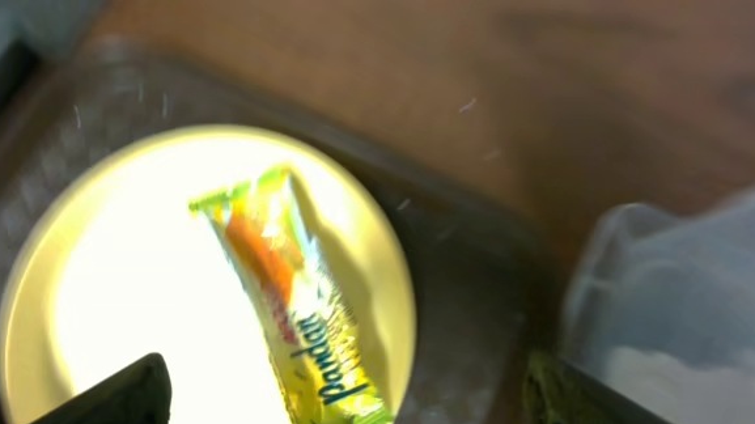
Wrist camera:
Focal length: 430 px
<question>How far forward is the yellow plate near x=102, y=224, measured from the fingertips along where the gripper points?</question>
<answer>122 mm</answer>
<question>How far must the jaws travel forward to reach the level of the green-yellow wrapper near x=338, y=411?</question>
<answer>62 mm</answer>
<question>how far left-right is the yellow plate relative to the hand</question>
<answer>left by 119 mm</answer>
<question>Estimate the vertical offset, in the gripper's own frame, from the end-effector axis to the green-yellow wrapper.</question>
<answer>down by 73 mm</answer>
